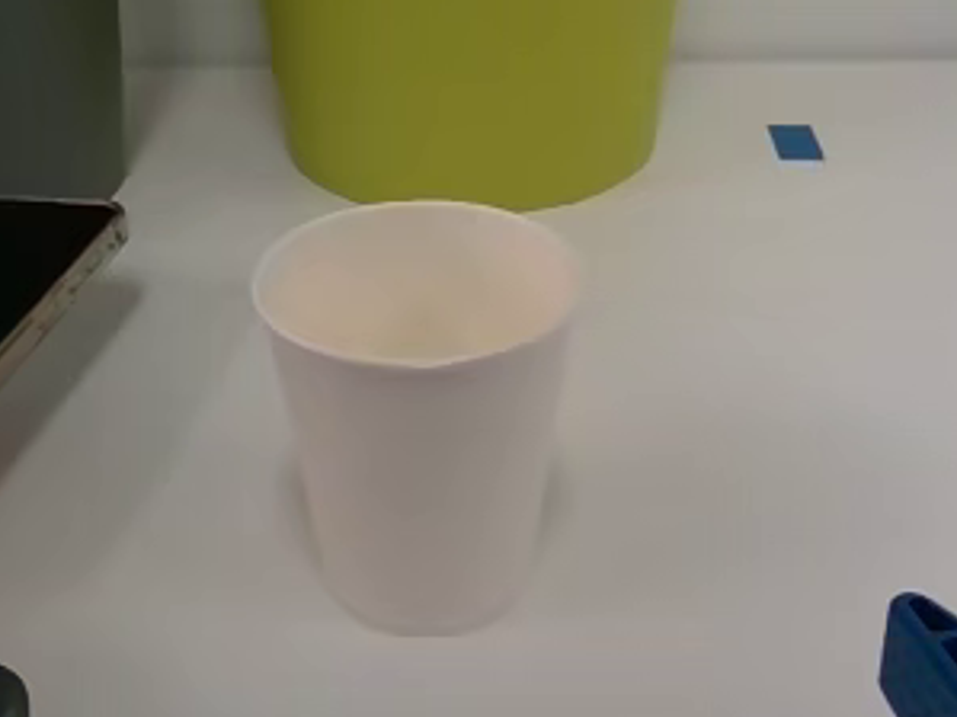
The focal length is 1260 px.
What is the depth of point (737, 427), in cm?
35.9
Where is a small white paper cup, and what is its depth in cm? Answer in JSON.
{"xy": [424, 408], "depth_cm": 24.9}
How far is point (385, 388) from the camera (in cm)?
24.6
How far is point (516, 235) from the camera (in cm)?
29.6
